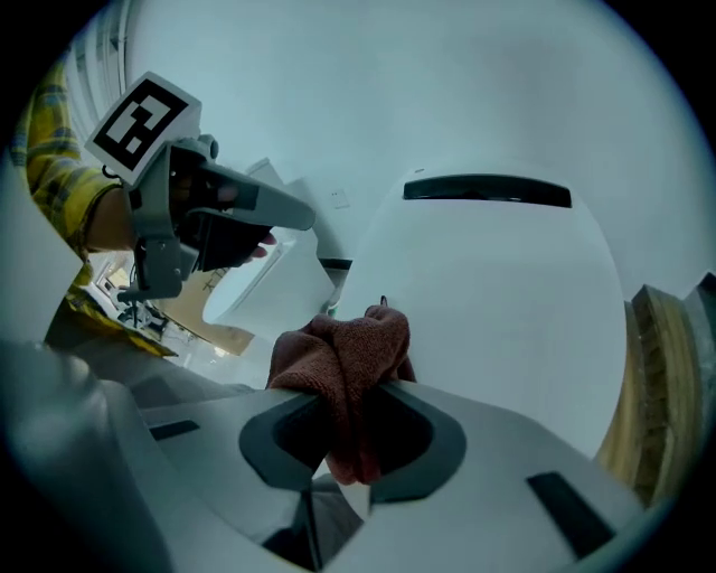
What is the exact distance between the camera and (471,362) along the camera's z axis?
136 mm

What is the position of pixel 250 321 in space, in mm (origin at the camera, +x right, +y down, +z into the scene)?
(-438, 130, 610)

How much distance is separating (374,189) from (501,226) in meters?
0.475

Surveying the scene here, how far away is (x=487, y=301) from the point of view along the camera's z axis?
155 millimetres

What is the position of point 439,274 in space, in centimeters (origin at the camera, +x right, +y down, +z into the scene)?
(10.0, -1.9, 19.5)

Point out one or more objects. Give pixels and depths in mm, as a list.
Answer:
- dark panel (487, 191): 207 mm
- toilet (498, 301): 149 mm
- red-brown cloth (344, 357): 94 mm

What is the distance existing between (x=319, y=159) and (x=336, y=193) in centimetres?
14.6

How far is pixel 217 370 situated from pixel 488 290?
1.632m

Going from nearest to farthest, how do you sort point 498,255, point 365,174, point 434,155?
point 498,255
point 434,155
point 365,174

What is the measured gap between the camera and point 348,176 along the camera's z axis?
0.545 meters

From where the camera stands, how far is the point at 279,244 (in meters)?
0.642

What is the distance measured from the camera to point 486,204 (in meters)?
0.207

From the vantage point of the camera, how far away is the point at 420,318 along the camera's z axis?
181mm

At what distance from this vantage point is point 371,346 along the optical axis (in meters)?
0.098

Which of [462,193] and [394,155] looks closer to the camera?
[462,193]

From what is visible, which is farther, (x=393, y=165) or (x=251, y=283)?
(x=251, y=283)

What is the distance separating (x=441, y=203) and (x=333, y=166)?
478 millimetres

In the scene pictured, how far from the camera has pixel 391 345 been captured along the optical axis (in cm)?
10.1
